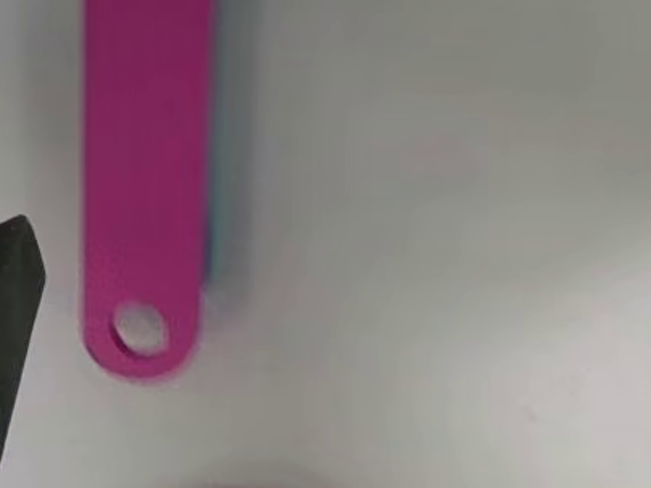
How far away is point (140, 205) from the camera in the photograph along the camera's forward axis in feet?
0.55

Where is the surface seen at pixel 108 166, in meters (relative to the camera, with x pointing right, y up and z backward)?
(-0.034, 0.012, -0.167)

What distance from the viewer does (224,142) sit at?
18.4cm

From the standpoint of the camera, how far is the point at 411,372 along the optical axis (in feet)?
0.63

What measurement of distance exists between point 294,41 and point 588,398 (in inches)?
3.30

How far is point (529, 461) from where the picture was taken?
19.3cm

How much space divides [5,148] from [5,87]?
0.01 m

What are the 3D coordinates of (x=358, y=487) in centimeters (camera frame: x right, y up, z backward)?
(0.6, -4.7, -19.7)

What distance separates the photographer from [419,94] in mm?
179

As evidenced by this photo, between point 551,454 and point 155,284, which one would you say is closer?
point 155,284

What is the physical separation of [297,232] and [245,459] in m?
0.04

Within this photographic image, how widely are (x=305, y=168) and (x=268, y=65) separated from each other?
19mm

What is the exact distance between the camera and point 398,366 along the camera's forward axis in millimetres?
191

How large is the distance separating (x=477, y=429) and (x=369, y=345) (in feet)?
0.09

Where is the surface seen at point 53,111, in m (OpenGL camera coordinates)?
(-0.047, 0.023, -0.185)

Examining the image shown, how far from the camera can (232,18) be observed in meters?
0.18

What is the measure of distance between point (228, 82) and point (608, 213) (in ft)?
0.23

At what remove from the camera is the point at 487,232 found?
7.25 inches

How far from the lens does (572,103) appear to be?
17.8cm
